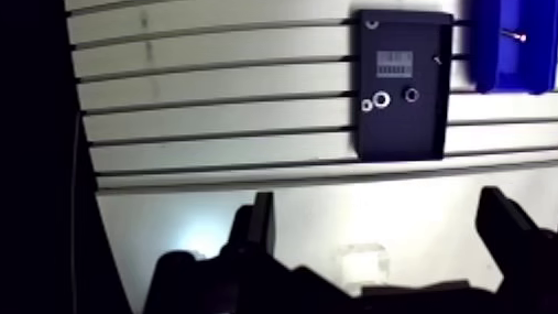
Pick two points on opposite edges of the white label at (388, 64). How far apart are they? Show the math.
Real size ≈ 5.0 cm
Endpoints: (376, 64), (412, 64)
Size in pixels = 412 - 376 = 36 px
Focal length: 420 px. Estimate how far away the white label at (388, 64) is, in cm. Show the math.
Depth = focal length · real size / size in pixels = 420 · 5.0 / 36 = 58.3 cm
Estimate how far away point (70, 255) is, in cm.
149.4
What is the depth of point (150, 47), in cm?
54.1
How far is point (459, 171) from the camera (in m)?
0.626
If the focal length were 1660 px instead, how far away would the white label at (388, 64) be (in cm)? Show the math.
Depth = focal length · real size / size in pixels = 1660 · 5.0 / 36 = 230.6 cm
